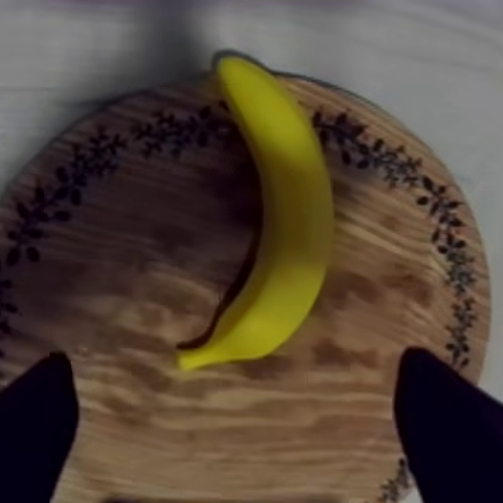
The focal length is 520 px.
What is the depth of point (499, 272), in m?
0.304
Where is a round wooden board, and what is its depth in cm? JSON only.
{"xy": [109, 253], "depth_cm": 23.6}
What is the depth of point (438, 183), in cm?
26.5
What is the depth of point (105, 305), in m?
0.243
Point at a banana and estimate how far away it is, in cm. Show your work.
Location: (262, 319)
Opposite edges: (247, 358), (281, 83)
Span in pixels = √((281 - 247)² + (358 - 83)²) = 277 px
Real span ≈ 12.8 cm
Depth = focal length × real span / span in pixels = 520 × 12.8 / 277 = 24.0 cm
